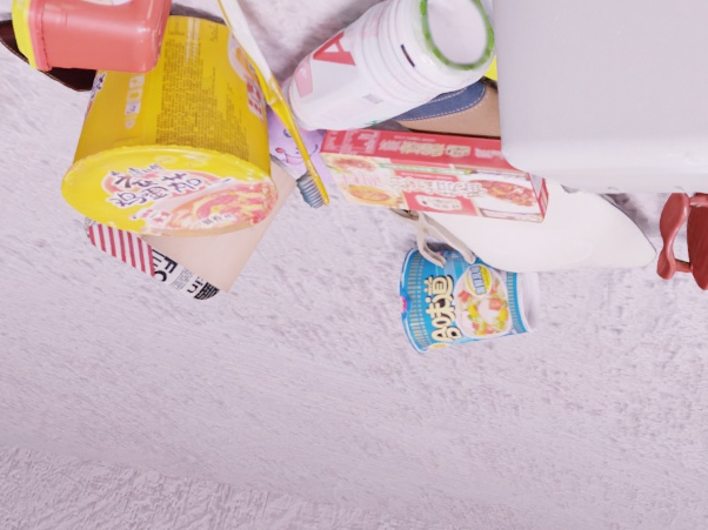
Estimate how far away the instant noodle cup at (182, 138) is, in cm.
72.6
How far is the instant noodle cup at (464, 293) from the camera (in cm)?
97.9
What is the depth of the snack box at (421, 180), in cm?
76.5
